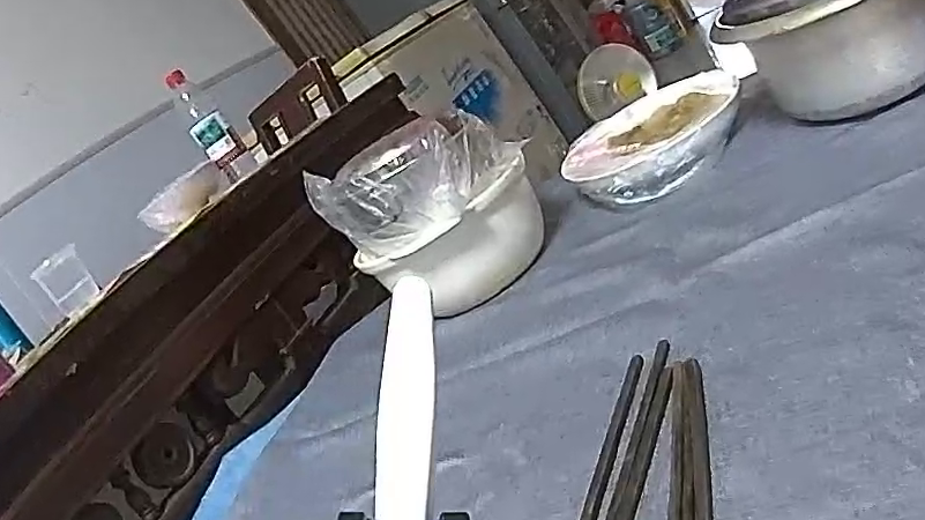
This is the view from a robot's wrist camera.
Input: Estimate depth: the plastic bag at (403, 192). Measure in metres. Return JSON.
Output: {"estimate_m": 0.572}
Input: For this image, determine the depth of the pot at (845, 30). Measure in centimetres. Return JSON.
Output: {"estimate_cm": 38.5}
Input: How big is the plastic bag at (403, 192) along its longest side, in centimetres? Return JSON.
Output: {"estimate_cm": 16.5}
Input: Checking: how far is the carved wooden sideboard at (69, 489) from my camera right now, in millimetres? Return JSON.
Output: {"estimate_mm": 527}
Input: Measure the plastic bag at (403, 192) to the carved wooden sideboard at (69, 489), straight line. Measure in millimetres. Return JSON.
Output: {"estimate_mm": 366}
